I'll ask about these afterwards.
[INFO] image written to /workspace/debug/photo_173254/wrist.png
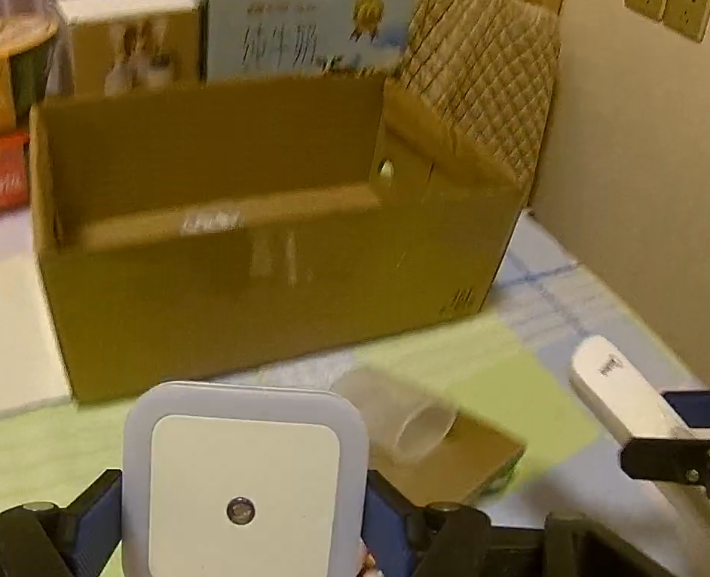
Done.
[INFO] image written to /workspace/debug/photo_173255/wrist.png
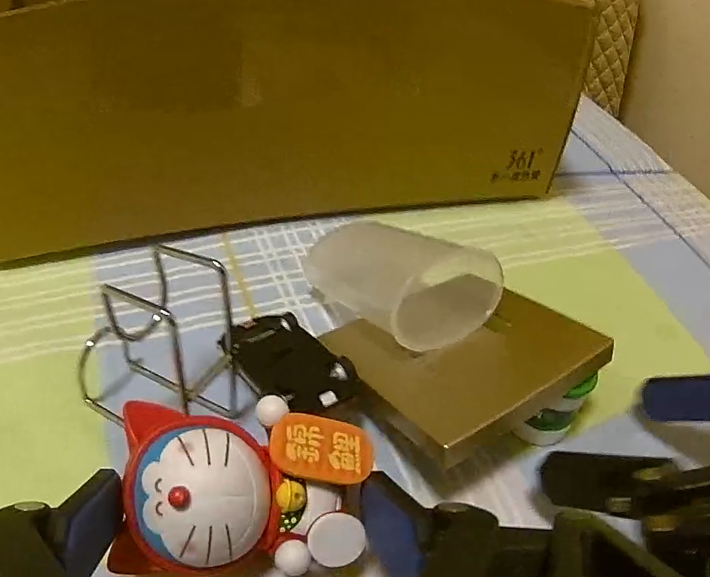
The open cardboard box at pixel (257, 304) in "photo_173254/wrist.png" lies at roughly 34.4cm from the camera.
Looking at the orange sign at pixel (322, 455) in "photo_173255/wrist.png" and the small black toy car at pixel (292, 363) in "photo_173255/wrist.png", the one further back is the small black toy car.
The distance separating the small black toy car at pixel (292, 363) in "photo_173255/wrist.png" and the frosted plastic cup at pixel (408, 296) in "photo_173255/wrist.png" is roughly 4.8cm.
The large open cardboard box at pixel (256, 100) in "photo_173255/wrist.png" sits 23.3cm from the camera.
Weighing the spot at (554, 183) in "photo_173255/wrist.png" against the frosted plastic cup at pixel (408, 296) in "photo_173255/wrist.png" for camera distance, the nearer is the frosted plastic cup at pixel (408, 296) in "photo_173255/wrist.png".
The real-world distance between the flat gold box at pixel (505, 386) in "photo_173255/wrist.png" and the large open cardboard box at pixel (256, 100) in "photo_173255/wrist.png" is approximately 15.4cm.
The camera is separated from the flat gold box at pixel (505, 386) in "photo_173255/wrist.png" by 18.3cm.
